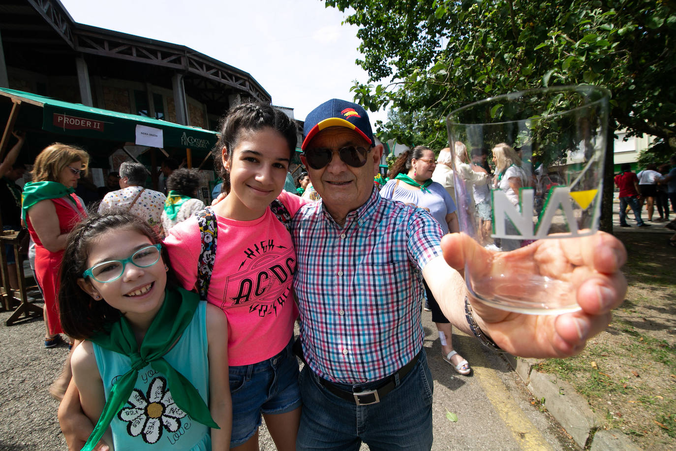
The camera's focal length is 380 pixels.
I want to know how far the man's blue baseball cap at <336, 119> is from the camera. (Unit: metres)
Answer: 0.992
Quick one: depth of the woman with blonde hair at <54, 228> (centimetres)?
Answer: 204.9
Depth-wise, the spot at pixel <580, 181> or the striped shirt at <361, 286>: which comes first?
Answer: spot at pixel <580, 181>
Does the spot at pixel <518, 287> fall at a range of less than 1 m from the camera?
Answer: Yes
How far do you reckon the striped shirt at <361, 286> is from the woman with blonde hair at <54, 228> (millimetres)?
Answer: 1930
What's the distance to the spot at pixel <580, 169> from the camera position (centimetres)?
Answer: 52.3
